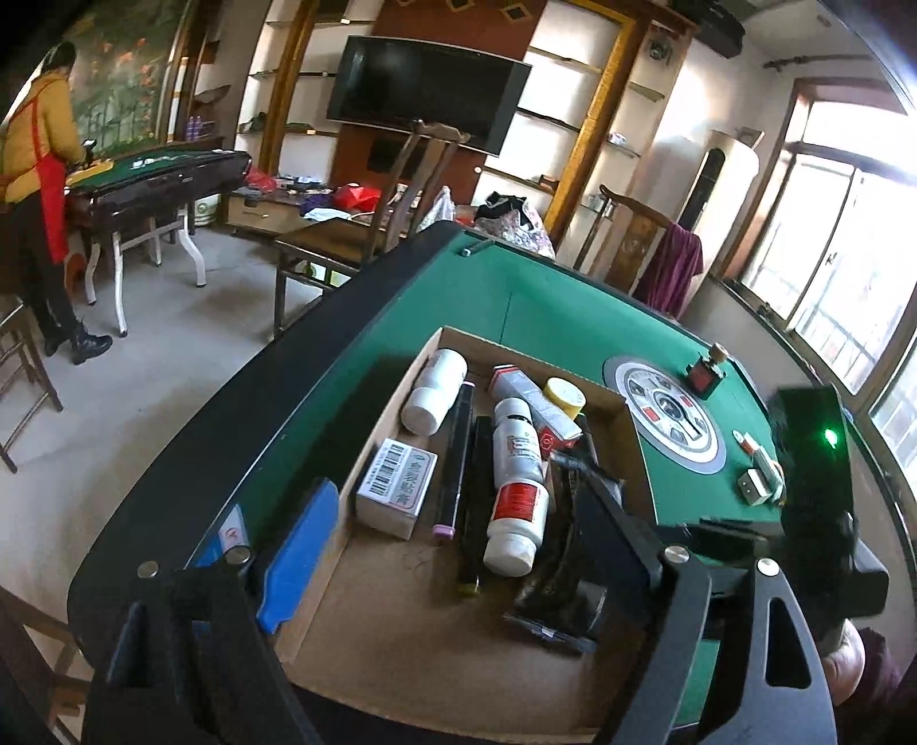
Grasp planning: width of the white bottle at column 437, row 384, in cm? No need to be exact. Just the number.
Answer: 3
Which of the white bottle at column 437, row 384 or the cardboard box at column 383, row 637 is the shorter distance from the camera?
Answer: cardboard box
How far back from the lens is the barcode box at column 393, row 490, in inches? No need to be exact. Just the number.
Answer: 7
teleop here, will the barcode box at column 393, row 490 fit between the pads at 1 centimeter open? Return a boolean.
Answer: False
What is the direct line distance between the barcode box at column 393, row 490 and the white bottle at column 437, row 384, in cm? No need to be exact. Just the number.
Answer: 10
